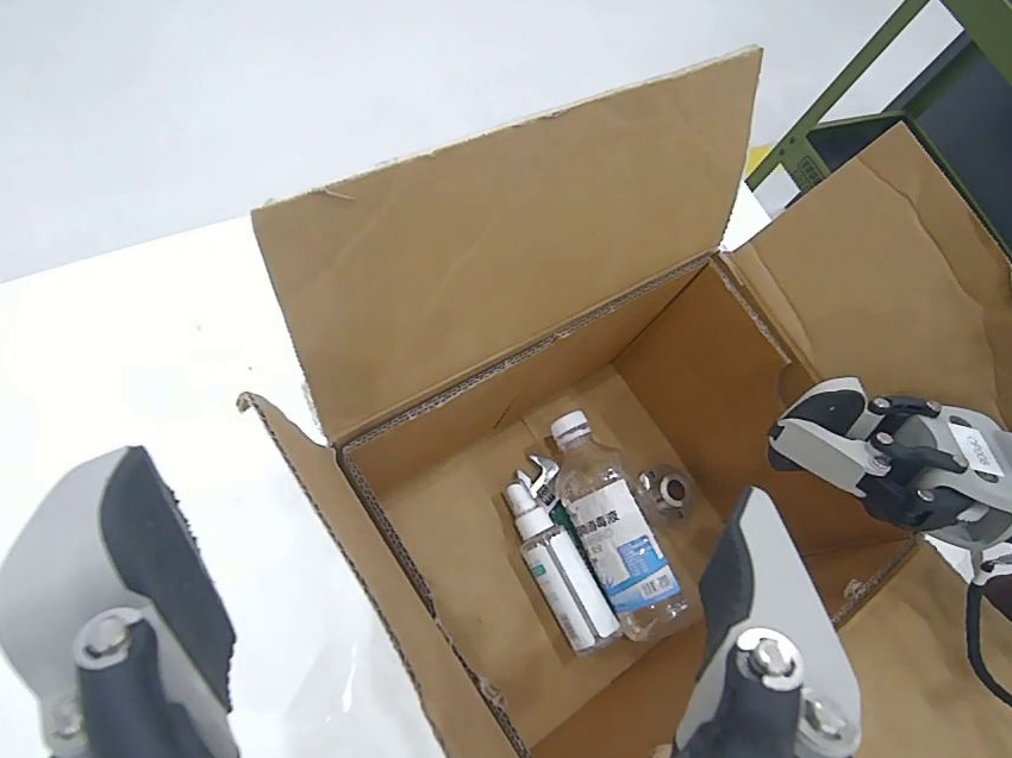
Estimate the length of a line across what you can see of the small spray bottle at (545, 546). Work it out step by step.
Actual size ≈ 13.9 cm
Edges: (510, 484), (601, 646)
Size in pixels = √((601 − 510)² + (646 − 484)²) = 186 px
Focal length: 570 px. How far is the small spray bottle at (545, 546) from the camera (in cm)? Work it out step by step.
Distance = focal length × actual size / size in pixels = 570 × 13.9 / 186 = 42.6 cm
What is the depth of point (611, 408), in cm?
51.9
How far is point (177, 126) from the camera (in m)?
1.224
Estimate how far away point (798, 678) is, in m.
0.082
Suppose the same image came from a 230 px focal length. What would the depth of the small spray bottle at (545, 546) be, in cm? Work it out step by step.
Distance = focal length × actual size / size in pixels = 230 × 13.9 / 186 = 17.2 cm
